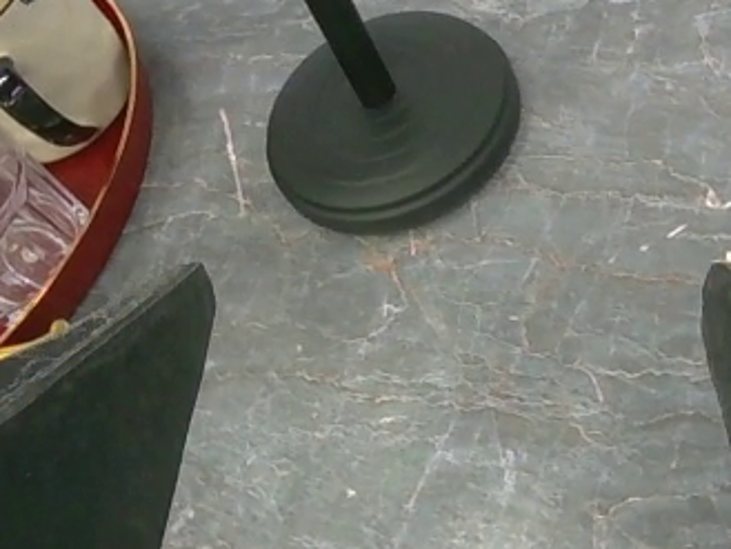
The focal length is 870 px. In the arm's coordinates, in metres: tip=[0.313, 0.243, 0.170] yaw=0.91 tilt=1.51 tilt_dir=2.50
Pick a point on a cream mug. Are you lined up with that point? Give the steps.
Cream mug: pixel (43, 65)
Spot straight below the gripper: (617, 519)
Offset right in the picture ≈ -0.229 m
Offset up in the picture ≈ 0.200 m
Picture right, in the arm's axes = (cos(yaw), sin(yaw)) = (cos(0.91), sin(0.91)) = (0.614, 0.790)
Picture up, in the arm's axes = (-sin(yaw), cos(yaw)) = (-0.790, 0.614)
Move = offset right * picture right + offset up * picture up = -0.229 * (0.614, 0.790) + 0.200 * (-0.790, 0.614) = (-0.299, -0.058) m
Goal = tip + move = (0.313, 0.243) + (-0.299, -0.058) = (0.014, 0.185) m
Length of the move = sqrt((-0.299)^2 + (-0.058)^2) = 0.305 m
Lined up (within 0.02 m)? 0.305 >= 0.02, so no
